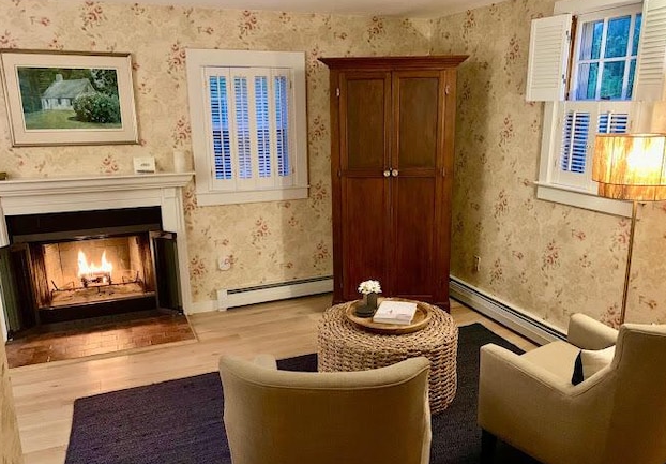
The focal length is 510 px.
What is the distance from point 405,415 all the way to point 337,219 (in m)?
2.47

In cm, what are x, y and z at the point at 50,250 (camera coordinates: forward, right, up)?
(382, -210, -14)

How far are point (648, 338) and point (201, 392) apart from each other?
229 cm

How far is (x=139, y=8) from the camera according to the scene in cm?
359

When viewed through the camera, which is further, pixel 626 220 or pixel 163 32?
pixel 163 32

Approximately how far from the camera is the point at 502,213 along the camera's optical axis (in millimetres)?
3849

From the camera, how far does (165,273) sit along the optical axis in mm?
3932

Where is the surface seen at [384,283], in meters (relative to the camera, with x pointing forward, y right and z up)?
(3.99, 0.40, -0.40)

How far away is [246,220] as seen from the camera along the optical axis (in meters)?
4.21

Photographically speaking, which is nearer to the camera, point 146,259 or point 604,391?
point 604,391

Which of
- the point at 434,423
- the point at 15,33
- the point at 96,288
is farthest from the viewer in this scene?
the point at 96,288

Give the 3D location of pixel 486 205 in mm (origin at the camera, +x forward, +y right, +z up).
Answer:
(4025, 1203, 210)

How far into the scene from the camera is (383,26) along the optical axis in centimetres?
430

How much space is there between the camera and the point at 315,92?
4.21m

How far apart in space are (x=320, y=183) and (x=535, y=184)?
5.70 feet

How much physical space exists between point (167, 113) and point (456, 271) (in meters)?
2.70

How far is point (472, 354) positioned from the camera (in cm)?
337

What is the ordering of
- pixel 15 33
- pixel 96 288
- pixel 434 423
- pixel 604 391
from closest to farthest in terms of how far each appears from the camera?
pixel 604 391 < pixel 434 423 < pixel 15 33 < pixel 96 288

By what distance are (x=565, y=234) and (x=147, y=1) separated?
3214 millimetres

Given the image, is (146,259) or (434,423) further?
(146,259)

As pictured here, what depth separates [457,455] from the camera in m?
2.37

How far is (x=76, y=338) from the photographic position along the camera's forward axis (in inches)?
145

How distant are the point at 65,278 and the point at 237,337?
1.43 m
